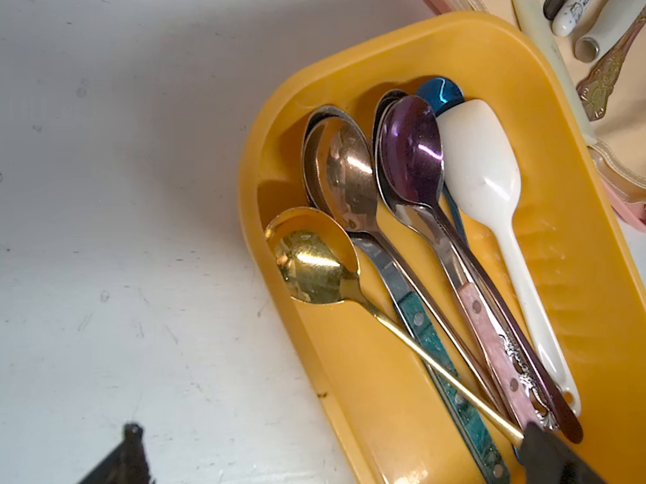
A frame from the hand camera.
Question: Is the purple spoon seen at 410,139 less than 7.4 centimetres from where the fingers end? Yes or no?
Answer: no

Question: Find the left/right offset of the white plastic spoon seen at 478,155 relative to the tips of the gripper. Roughly is fine. Say it as you would aloud.
Answer: eight centimetres right

Question: How far is the white plastic spoon seen at 478,155 from me, looking through this camera? Roughly is fine. Say it as you would aloud.
Answer: twenty-three centimetres

